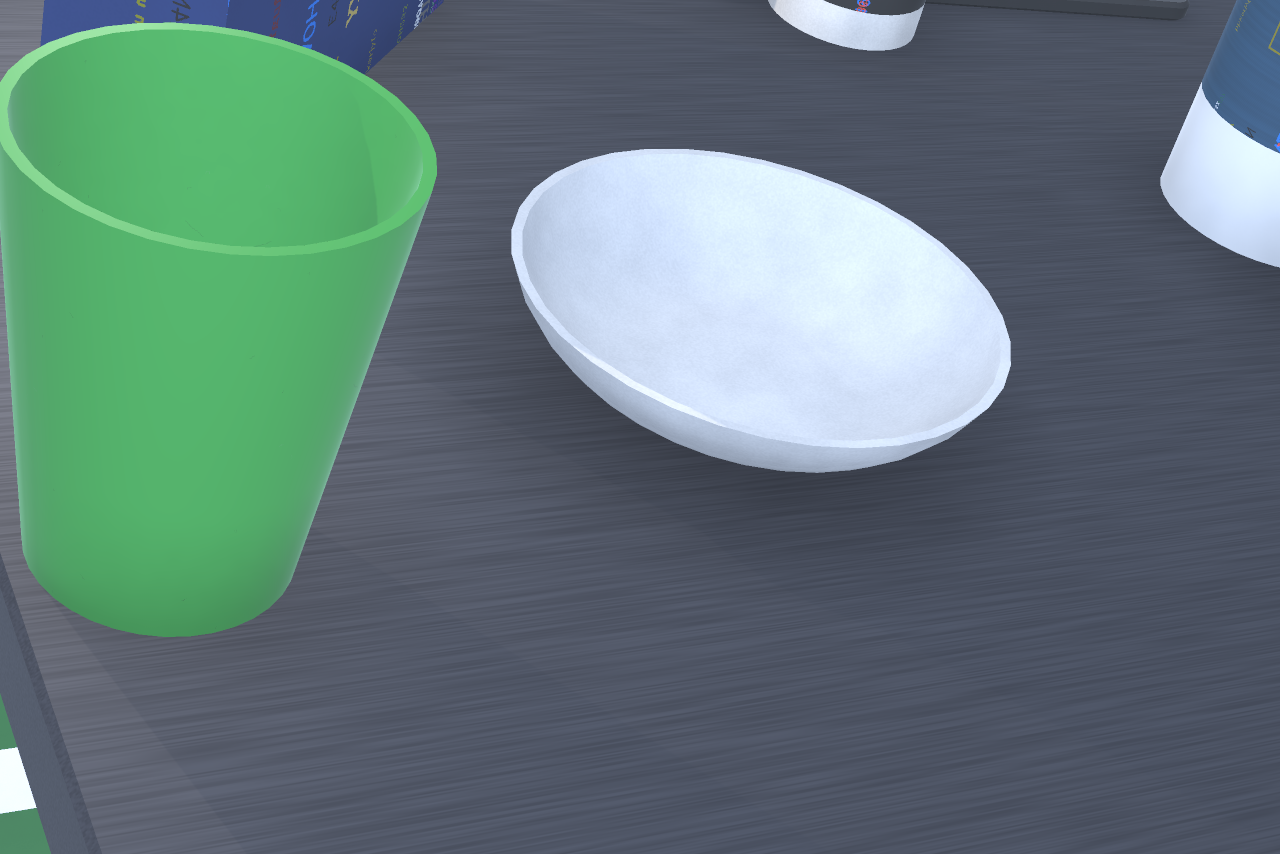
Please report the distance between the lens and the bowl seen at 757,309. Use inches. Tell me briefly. About 26.4 in from the camera.
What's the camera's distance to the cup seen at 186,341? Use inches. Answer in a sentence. I'd estimate 17.6 in.
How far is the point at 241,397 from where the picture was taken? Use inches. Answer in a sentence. That's 18.1 in.
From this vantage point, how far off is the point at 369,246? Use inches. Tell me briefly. 17.6 in or so.
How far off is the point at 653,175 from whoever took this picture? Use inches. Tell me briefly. 26.4 in from the camera.
